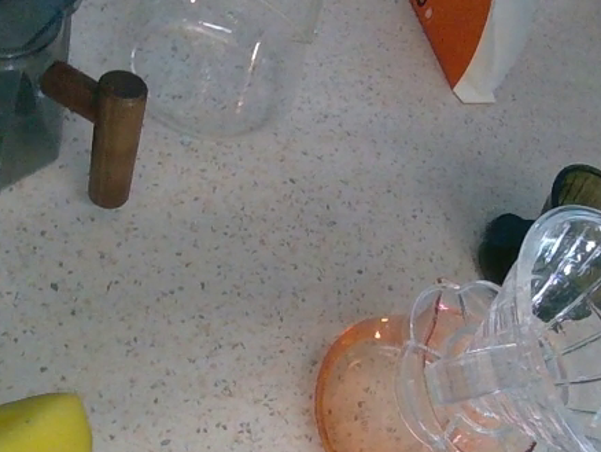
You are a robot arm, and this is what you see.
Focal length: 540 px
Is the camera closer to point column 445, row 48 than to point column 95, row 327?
no

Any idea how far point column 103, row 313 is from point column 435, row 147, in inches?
11.2 inches

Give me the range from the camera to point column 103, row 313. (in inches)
10.8 inches

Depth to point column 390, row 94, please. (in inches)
17.2 inches

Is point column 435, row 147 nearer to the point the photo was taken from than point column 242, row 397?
no

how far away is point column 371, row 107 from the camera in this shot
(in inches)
16.5 inches

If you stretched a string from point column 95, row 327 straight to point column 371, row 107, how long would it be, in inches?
10.2 inches

